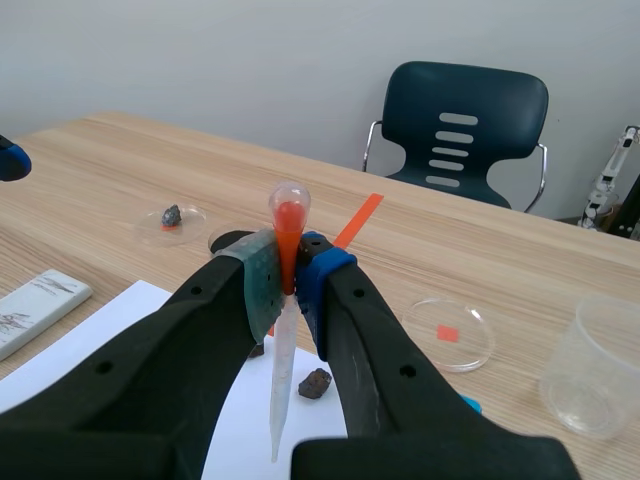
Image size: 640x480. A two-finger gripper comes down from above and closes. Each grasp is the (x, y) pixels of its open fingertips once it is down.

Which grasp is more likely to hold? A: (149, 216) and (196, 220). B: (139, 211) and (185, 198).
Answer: A

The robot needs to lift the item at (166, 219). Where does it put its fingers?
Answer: [[156, 230], [187, 208]]

